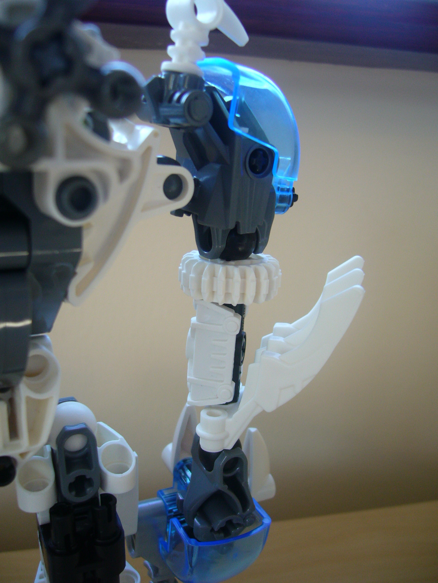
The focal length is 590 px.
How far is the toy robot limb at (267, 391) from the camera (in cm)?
13.2
